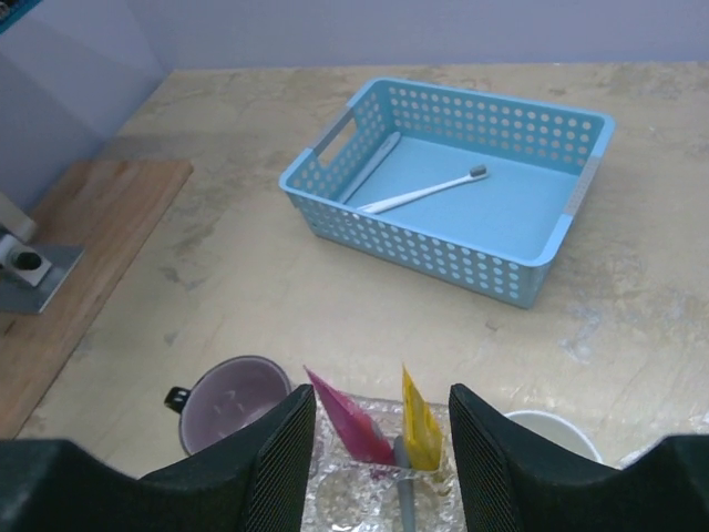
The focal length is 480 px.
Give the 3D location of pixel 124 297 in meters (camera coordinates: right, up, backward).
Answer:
(-0.275, -0.038, -0.597)

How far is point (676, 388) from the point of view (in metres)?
0.37

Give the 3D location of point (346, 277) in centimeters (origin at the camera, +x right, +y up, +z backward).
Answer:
(-0.8, -1.3, -52.9)

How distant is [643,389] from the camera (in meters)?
0.38

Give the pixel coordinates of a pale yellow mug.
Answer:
(551, 433)

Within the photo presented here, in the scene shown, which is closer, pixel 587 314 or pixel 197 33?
pixel 587 314

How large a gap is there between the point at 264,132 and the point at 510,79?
370mm

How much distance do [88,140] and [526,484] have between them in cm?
91.9

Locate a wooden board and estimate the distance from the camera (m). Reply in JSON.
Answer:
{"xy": [114, 233], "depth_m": 0.656}

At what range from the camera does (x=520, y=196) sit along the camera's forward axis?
0.54 meters

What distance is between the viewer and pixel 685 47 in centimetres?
60.1

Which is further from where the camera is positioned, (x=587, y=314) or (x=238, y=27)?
(x=238, y=27)

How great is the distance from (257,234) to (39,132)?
0.41 m

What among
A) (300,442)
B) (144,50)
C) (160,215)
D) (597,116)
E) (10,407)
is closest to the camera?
(300,442)

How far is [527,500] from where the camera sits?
64 mm

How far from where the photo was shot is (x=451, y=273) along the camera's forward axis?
0.47 meters

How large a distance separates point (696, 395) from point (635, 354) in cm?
5.4

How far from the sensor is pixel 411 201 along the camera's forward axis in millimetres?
572

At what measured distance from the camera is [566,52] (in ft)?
2.17
